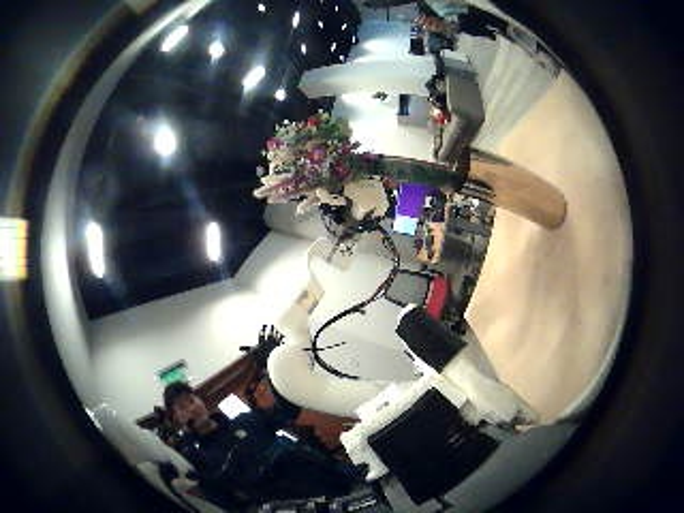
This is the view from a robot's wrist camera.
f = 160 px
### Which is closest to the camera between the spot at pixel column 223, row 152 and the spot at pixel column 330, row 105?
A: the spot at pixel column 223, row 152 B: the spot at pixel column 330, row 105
A

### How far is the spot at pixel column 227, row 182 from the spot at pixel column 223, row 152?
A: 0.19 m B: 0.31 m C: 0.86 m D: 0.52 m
D

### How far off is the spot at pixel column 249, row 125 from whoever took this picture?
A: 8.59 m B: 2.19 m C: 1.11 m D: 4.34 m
B

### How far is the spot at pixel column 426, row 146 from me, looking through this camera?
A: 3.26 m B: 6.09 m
A

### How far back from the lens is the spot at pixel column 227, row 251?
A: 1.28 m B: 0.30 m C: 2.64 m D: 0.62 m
C

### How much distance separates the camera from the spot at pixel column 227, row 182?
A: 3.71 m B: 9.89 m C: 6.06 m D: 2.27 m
D

